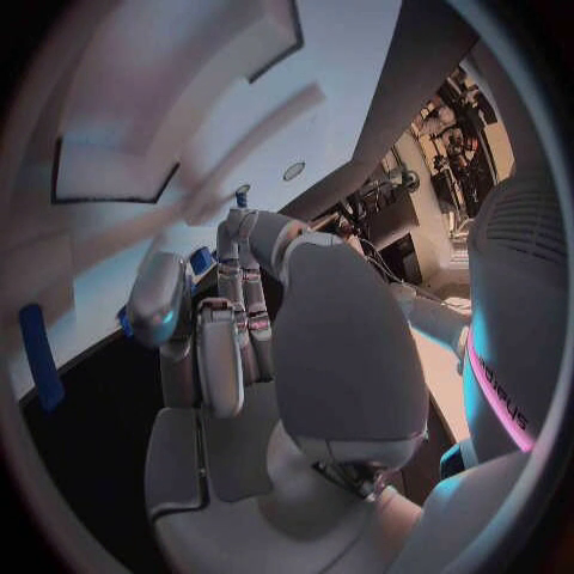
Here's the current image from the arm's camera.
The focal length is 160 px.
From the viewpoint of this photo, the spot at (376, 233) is 52 in away.
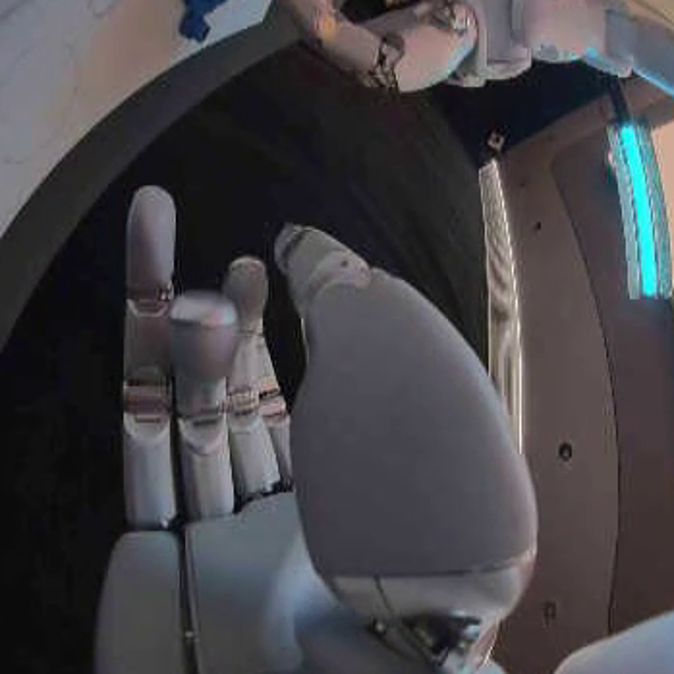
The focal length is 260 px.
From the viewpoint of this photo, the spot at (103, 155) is 6 in away.
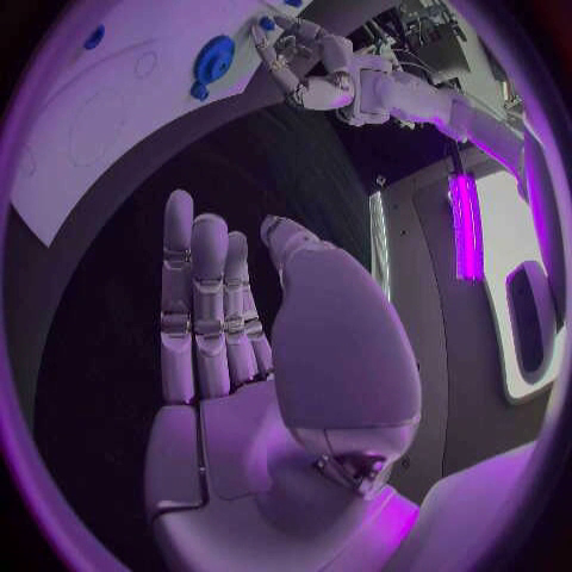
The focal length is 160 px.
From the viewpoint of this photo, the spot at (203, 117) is 9 in away.
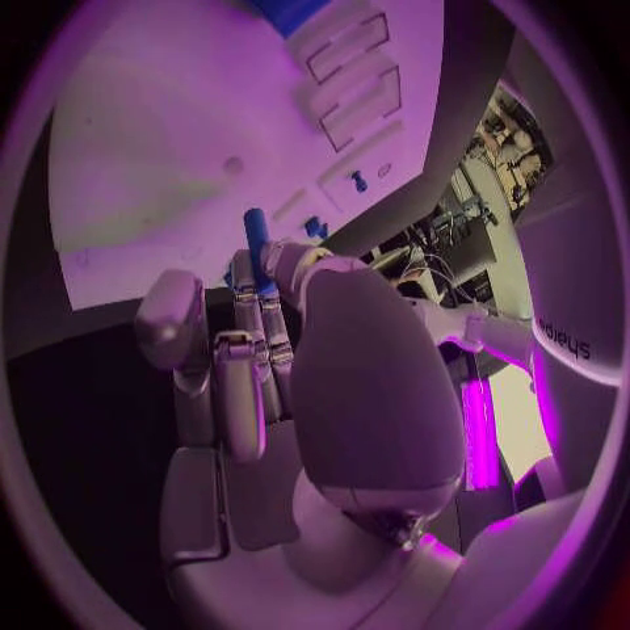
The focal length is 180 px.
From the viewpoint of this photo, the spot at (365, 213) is 13 in away.
